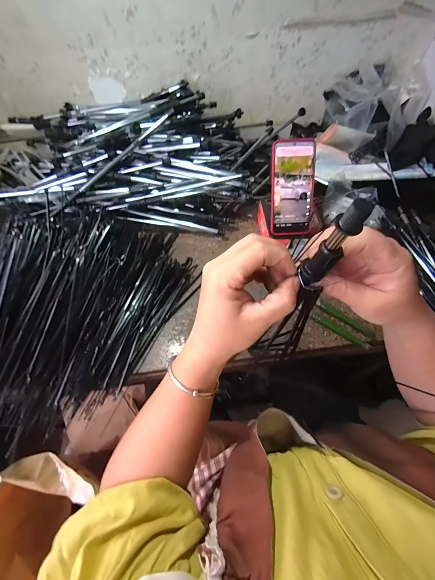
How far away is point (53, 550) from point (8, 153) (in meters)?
0.819

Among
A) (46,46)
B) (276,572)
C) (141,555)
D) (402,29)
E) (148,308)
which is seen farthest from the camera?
(402,29)

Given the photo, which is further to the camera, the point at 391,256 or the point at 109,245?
the point at 109,245

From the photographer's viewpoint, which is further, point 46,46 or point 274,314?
point 46,46

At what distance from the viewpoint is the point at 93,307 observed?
1.418 feet

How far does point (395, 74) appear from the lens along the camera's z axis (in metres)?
0.681

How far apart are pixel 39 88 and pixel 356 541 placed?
948mm

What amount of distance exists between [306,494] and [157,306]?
1.178 ft

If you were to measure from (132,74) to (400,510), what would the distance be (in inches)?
34.37

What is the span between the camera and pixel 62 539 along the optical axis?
21.4 centimetres

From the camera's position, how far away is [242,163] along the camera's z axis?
2.017 ft

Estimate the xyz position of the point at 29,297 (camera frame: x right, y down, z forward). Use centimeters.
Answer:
(-31.0, 1.2, 42.0)

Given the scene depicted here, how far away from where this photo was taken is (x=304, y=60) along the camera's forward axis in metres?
0.635

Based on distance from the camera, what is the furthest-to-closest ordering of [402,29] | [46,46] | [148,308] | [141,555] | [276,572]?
[402,29], [46,46], [148,308], [141,555], [276,572]

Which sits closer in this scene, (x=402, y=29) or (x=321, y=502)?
(x=321, y=502)

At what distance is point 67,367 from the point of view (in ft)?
1.309

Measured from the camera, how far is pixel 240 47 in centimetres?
59.9

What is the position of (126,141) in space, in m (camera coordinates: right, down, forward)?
(-0.197, -0.320, 0.550)

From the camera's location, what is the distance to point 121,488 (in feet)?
0.722

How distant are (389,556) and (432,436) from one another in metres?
0.169

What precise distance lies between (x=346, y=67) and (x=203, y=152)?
1.406 feet

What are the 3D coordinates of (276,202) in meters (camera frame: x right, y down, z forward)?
(0.111, -0.164, 0.476)

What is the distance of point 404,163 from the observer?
0.572m
